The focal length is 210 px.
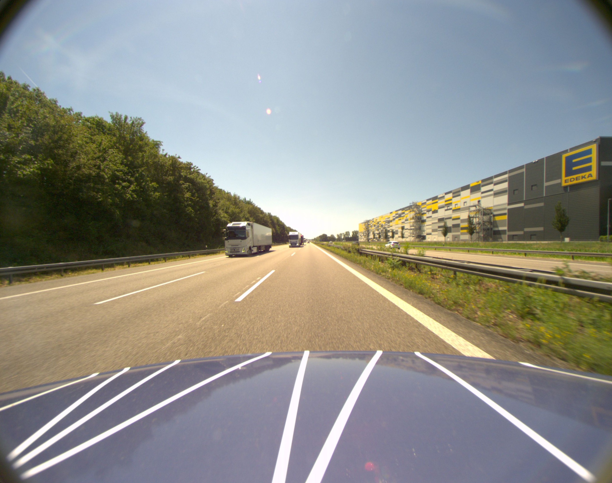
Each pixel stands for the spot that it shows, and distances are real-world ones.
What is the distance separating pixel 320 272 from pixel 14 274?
45.6 ft

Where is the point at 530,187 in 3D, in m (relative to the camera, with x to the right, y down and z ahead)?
(78.14, -19.59, 75.13)

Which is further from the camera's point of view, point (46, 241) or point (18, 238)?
point (46, 241)

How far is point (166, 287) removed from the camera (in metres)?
8.28

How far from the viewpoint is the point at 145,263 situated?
19.3 m

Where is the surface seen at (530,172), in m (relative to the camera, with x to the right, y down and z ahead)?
(78.09, -24.84, 75.13)

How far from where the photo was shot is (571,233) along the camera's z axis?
208 ft

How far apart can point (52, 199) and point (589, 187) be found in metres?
107

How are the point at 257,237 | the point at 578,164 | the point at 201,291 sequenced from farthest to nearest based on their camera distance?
the point at 578,164 > the point at 257,237 > the point at 201,291

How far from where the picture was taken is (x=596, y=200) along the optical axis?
57.7 meters

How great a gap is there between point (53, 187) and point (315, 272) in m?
22.8

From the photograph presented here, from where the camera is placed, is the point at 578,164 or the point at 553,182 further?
the point at 553,182

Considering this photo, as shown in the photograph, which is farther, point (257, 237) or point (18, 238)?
point (257, 237)

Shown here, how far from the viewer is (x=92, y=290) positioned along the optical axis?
8151 millimetres

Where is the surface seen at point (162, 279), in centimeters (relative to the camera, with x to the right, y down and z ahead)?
(-701, 171, 1041)

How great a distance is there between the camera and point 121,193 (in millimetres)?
19004

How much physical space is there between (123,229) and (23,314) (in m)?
19.3

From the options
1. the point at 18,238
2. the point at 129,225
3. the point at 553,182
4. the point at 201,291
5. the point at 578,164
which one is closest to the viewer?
the point at 201,291

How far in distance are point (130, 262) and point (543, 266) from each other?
29032mm

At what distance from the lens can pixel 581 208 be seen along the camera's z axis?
200 feet

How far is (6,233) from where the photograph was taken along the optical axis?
12.1 meters

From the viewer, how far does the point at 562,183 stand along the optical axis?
65065 mm

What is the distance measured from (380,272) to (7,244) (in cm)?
2109
